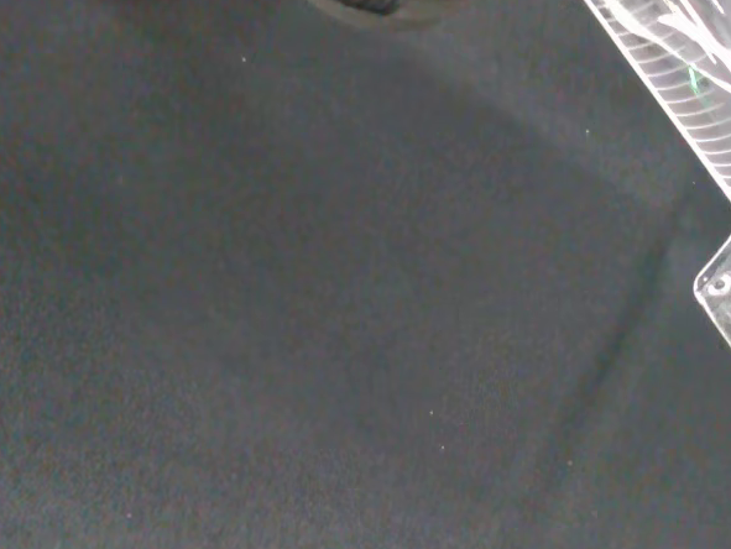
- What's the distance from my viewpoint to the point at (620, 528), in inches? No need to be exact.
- Estimated at 11 in.
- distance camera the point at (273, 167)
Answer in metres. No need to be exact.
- 0.26 m, roughly.
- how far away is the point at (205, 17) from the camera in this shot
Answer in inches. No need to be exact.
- Its depth is about 10 in.
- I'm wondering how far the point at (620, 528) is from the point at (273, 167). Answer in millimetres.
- That's roughly 178 mm.
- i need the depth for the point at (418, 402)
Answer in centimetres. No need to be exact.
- It's roughly 26 cm from the lens.
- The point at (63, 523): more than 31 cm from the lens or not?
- no
